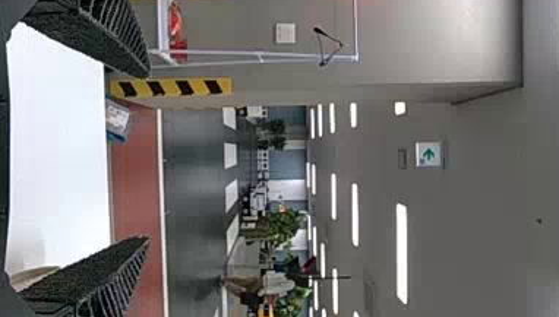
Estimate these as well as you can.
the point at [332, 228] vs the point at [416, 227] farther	The point at [332, 228]
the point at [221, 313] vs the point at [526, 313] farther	The point at [221, 313]
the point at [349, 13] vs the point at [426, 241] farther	The point at [426, 241]
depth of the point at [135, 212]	2.6 meters
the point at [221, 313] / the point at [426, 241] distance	4.0 meters
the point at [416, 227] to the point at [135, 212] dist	3.0 meters
